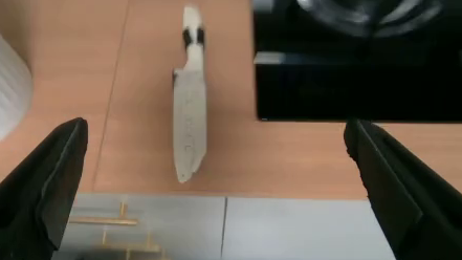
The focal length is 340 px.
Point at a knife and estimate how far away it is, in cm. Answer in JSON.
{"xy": [189, 76], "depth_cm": 42.6}
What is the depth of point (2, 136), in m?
0.42
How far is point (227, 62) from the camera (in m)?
0.44
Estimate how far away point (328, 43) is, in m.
0.44
